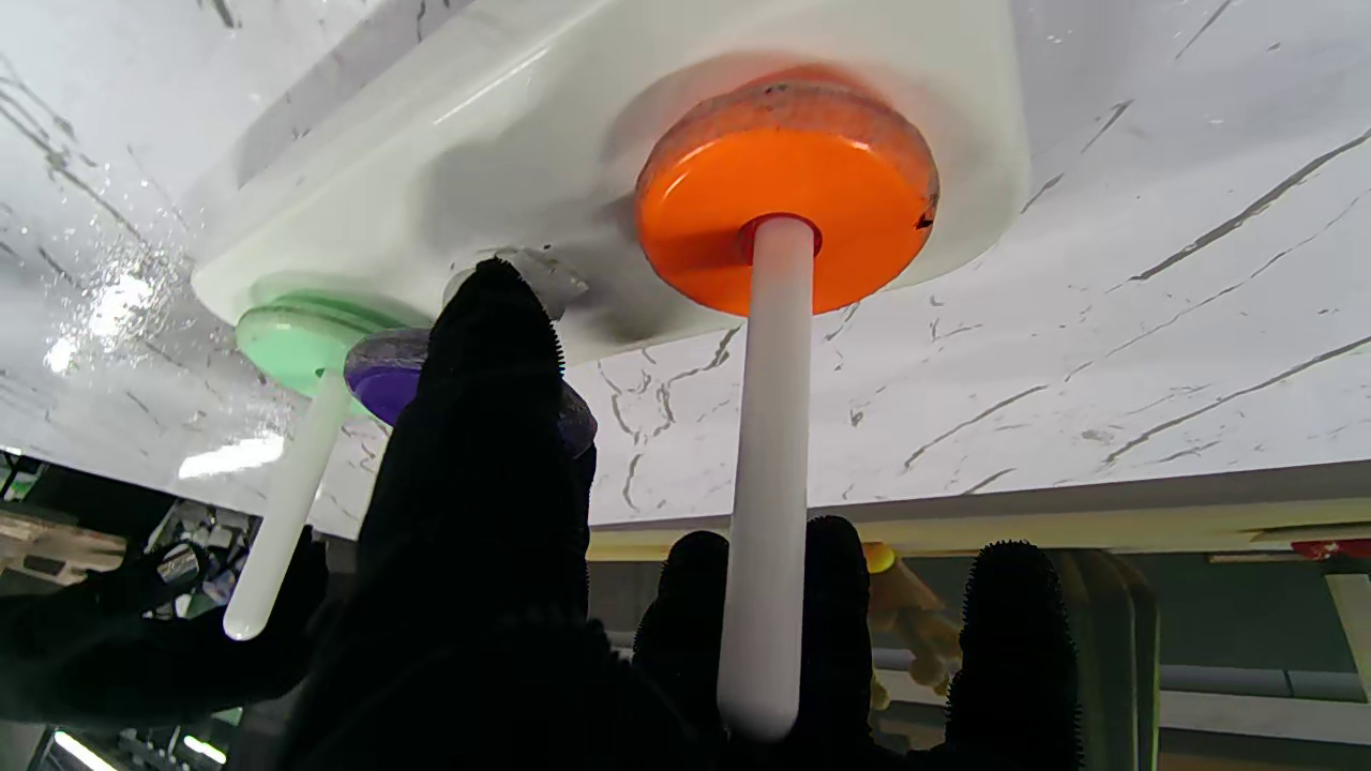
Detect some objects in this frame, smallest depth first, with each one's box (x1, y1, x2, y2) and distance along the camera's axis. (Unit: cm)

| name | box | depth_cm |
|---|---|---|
| orange toy lollipop | [636, 79, 938, 741] | 9.6 |
| white plastic tray | [193, 0, 1028, 364] | 10.2 |

